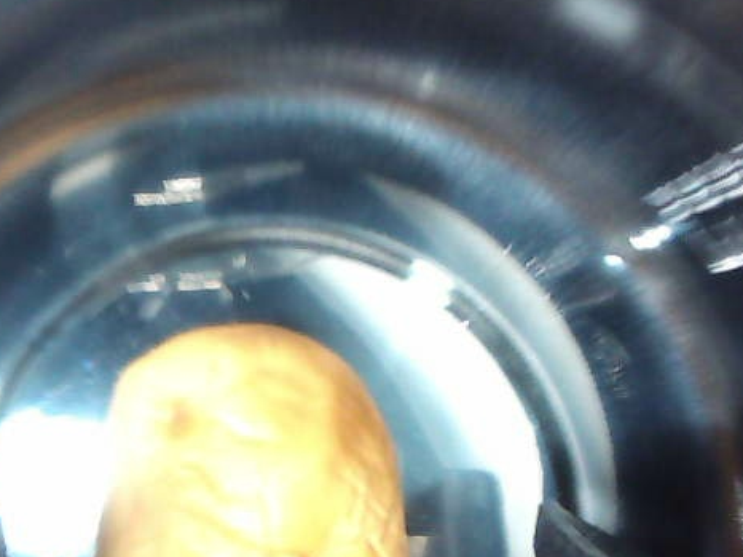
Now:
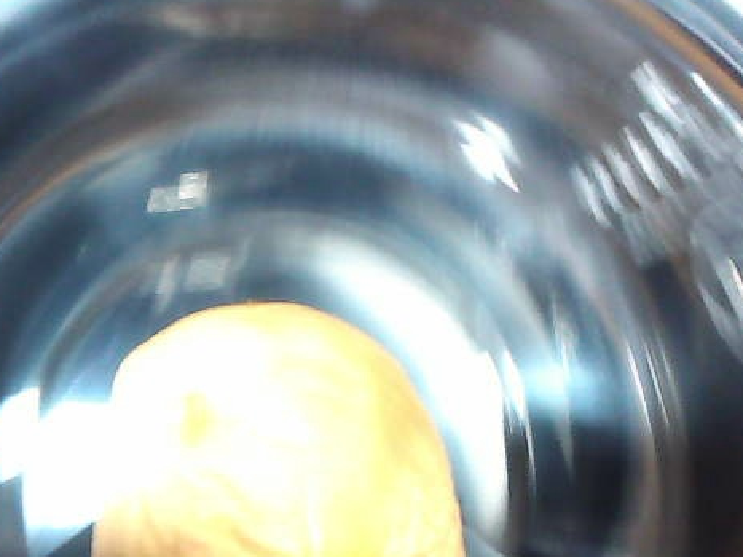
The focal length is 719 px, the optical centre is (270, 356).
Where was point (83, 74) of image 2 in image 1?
[51, 32]
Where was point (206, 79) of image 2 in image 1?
[207, 47]
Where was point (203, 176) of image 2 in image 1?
[198, 170]
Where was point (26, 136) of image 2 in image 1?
out of view
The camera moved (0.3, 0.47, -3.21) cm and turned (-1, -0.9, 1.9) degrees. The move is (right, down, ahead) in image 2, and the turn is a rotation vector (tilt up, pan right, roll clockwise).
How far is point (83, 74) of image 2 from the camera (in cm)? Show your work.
Match in image 1: (51, 32)
Lens distortion: small
Without the rotation = (51, 32) rotated by (1, 0.9, -1.9) degrees = (51, 26)
Parallax in y = 26 - 74 = -48 px
Pixels from centre = 26 - 356 = -330 px
Depth = (focal length * move down - pixels from centre * move ahead) / parallax = (719 * 0.47 - (-330) * (-3.21)) / (-48) = (337.93 - 1059.3) / (-48) = -721.37 / (-48) = 15.0 cm
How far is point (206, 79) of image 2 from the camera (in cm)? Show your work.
Match in image 1: (207, 47)
Lens distortion: small
Without the rotation = (207, 47) rotated by (1, 0.9, -1.9) degrees = (207, 35)
Parallax in y = 35 - 79 = -44 px
Pixels from centre = 35 - 356 = -321 px
Depth = (focal length * move down - pixels from centre * move ahead) / parallax = (719 * 0.47 - (-321) * (-3.21)) / (-44) = (337.93 - 1030.41) / (-44) = -692.48 / (-44) = 15.7 cm
